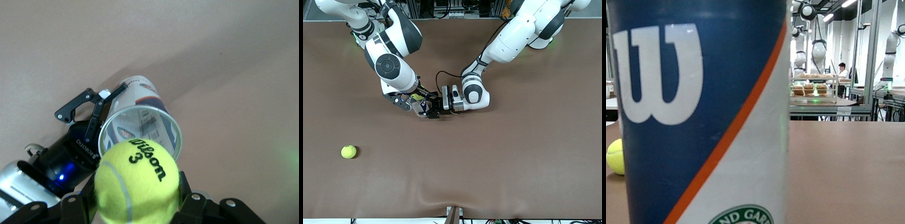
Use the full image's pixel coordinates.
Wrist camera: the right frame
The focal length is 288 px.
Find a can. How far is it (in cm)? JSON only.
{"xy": [703, 140], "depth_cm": 9.9}
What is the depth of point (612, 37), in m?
0.10
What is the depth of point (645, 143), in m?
0.10
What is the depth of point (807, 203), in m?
0.41
